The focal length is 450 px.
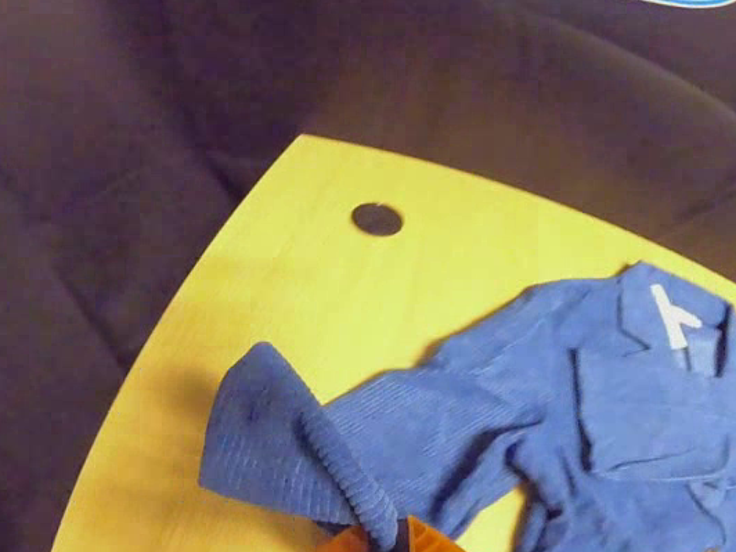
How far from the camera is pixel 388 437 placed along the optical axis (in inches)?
11.41

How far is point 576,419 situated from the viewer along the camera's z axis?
0.319 metres

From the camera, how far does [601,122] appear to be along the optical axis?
0.360 metres

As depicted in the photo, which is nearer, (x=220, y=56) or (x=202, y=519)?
(x=202, y=519)

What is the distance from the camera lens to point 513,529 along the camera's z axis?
0.854 feet

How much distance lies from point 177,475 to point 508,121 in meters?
0.452

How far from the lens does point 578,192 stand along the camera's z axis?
17.82 inches

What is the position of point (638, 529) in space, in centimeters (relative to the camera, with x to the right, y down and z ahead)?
(22.1, 21.7, 25.0)

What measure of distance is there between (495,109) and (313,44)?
18.2cm

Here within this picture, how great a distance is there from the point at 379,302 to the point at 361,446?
0.477 ft

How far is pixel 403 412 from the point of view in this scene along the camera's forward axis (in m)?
0.302

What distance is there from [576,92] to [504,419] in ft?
1.091

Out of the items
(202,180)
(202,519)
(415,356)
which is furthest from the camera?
(202,180)

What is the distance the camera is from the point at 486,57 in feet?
1.110

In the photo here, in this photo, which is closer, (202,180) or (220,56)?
(220,56)

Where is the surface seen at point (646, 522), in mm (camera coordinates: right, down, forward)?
(233, 215, 256)

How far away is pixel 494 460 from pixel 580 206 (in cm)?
34.8

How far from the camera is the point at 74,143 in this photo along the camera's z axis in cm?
39.9

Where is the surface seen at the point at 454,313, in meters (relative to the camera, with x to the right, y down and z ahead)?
(0.076, 0.036, 0.382)

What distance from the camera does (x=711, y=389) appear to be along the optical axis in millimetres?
354

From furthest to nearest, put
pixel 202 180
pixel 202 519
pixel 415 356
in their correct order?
pixel 202 180 → pixel 415 356 → pixel 202 519

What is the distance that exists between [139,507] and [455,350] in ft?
0.933

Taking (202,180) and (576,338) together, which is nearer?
(576,338)
